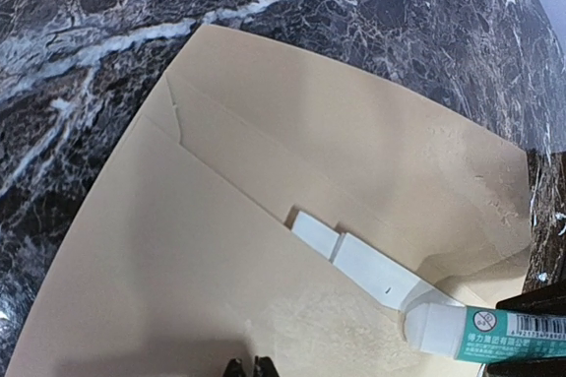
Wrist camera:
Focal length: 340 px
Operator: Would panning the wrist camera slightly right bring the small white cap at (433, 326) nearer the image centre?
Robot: yes
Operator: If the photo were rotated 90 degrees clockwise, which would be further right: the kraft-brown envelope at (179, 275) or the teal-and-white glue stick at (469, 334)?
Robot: the kraft-brown envelope
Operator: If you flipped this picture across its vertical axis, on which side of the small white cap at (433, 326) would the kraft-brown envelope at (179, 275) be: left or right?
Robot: right
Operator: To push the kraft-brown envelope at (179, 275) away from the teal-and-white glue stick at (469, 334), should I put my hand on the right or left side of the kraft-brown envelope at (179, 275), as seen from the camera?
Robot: right
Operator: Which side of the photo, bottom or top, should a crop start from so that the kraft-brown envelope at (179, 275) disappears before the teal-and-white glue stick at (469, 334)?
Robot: top
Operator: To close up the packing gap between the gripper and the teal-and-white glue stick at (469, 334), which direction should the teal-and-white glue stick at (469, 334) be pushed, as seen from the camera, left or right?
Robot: left
